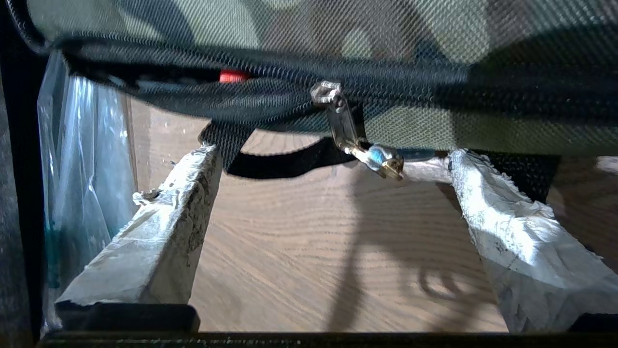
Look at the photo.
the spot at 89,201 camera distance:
43.9 cm
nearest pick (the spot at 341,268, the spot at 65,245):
The spot at 341,268
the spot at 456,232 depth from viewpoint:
24.5 cm
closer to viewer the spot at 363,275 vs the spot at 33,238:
The spot at 363,275
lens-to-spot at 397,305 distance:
27.9 cm
